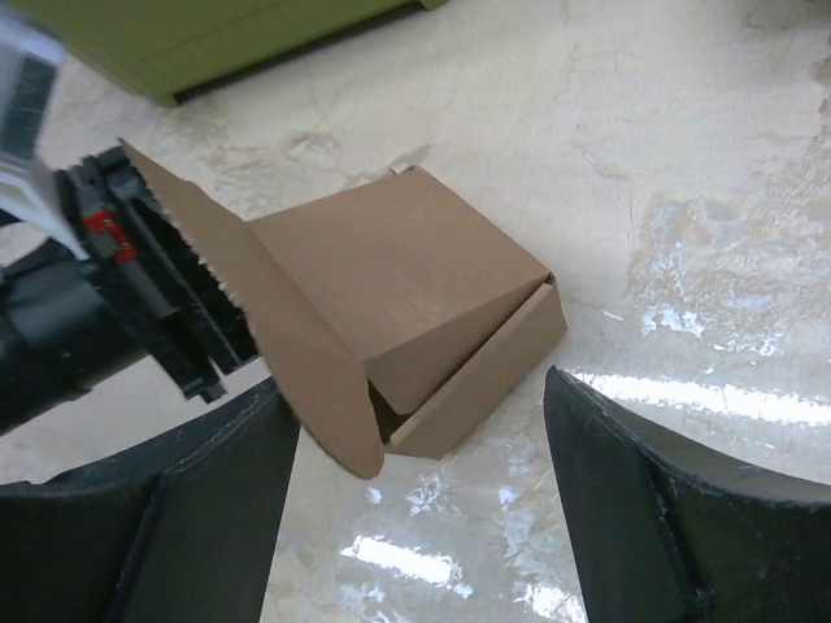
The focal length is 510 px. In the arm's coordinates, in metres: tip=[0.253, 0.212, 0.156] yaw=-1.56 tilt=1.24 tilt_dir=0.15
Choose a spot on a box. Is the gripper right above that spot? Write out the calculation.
Box: pixel (399, 314)
Spot straight below the gripper: (520, 436)
Gap right in the image: about -0.022 m
Gap up in the image: about 0.033 m
Image right, in the arm's axes = (cos(yaw), sin(yaw)) = (cos(-1.56), sin(-1.56)) = (0.011, -1.000)
Image up, in the arm's axes = (-sin(yaw), cos(yaw)) = (1.000, 0.011)
Move = gap right * image right + gap up * image up = -0.022 * (0.011, -1.000) + 0.033 * (1.000, 0.011) = (0.033, 0.022) m
New position = tip + move = (0.253, 0.212) + (0.033, 0.022) = (0.286, 0.234) m
Length of the move = sqrt(0.033^2 + 0.022^2) = 0.040 m
Lined up (within 0.02 m)? 0.040 >= 0.02, so no
